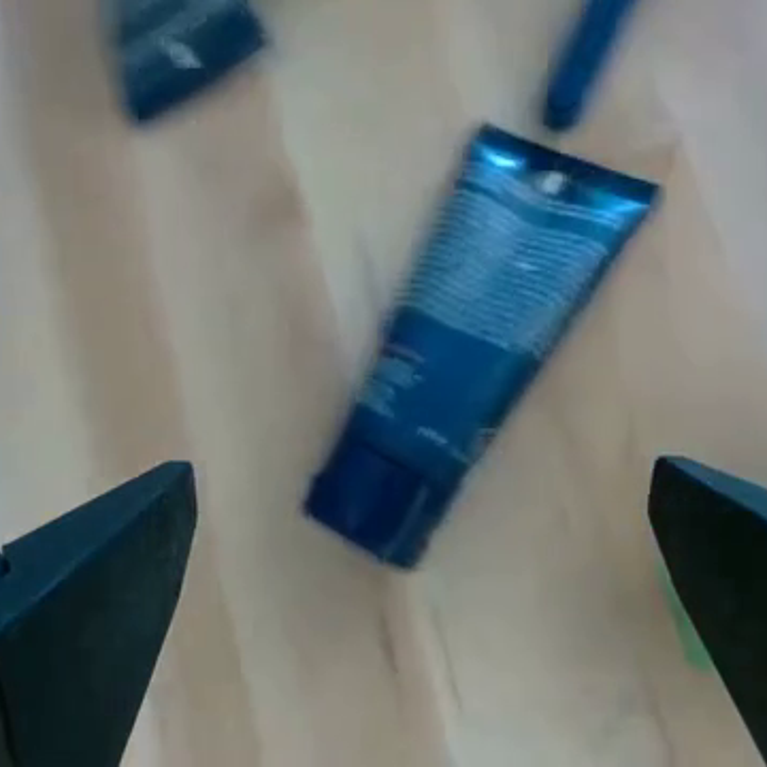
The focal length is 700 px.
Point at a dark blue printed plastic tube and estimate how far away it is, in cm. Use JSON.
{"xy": [540, 216], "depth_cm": 15.5}
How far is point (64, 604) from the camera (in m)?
0.069
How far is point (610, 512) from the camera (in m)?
0.153
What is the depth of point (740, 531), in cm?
8.6
